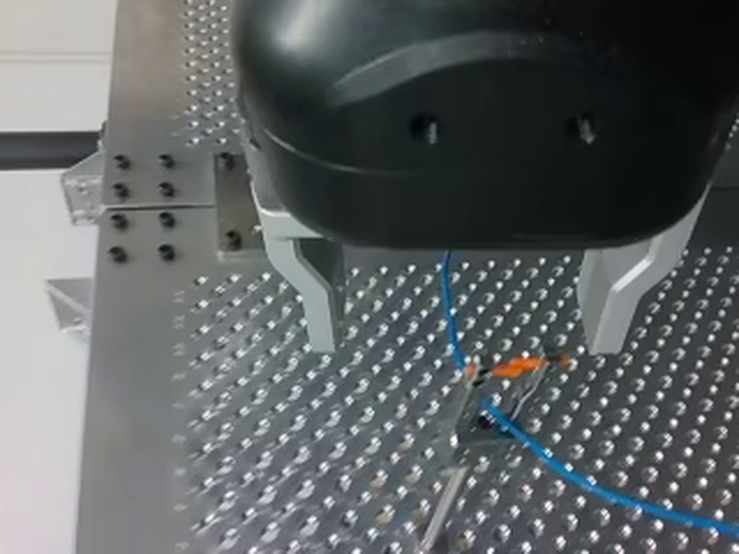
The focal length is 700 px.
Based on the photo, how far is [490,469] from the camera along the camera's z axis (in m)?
0.394

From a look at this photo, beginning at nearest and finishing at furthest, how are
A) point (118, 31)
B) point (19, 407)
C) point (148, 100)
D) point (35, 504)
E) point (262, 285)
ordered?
point (35, 504)
point (19, 407)
point (262, 285)
point (148, 100)
point (118, 31)

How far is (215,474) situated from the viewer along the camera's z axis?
1.234 ft

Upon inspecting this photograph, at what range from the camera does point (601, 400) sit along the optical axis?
0.435 meters

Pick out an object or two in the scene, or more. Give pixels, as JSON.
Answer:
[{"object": "cable", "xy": [449, 312]}]

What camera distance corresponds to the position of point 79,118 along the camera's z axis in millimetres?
1563

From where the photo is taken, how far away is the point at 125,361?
41.6cm

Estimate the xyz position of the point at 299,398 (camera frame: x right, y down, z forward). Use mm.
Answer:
(-41, 71, 411)

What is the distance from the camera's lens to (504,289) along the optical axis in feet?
1.594

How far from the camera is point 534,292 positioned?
1.597 ft

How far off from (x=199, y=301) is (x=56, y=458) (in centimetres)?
11.9

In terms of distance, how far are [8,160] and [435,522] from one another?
435mm

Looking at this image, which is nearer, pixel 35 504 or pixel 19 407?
pixel 35 504

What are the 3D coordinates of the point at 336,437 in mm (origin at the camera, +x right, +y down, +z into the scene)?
(-19, 91, 396)

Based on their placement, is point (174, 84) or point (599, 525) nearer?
point (599, 525)

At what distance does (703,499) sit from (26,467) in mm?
379

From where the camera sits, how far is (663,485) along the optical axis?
39.9 cm
